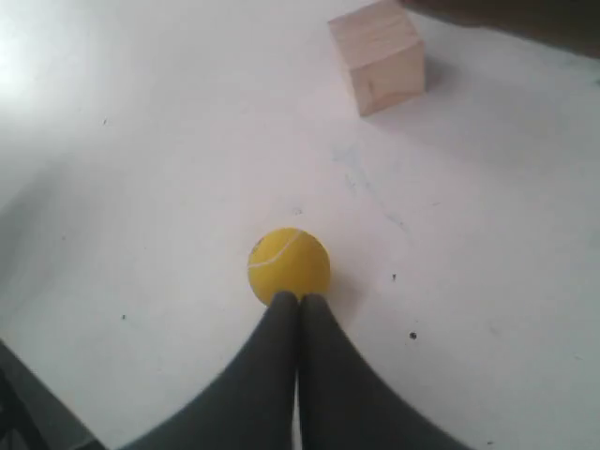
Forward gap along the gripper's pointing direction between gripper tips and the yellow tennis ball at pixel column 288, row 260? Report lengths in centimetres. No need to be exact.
17 cm
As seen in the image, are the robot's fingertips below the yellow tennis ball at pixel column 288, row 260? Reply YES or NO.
YES
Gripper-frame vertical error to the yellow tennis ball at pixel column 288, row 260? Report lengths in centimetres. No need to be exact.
down: 7 cm
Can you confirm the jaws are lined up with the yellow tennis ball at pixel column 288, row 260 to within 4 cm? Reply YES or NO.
NO
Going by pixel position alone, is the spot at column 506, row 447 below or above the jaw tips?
below
